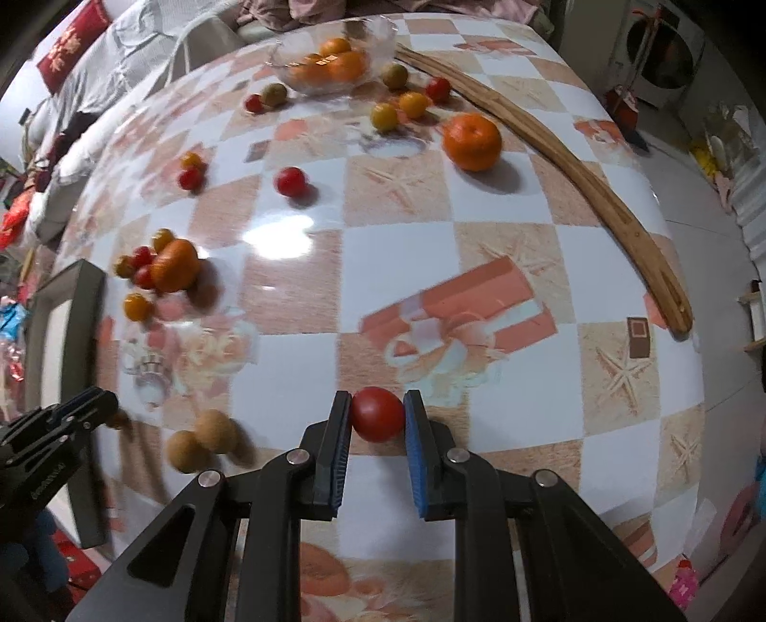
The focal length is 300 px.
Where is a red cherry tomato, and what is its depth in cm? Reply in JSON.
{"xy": [377, 414], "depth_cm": 10.6}
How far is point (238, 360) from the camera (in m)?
0.159
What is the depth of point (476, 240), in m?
0.155
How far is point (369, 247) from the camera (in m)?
0.163
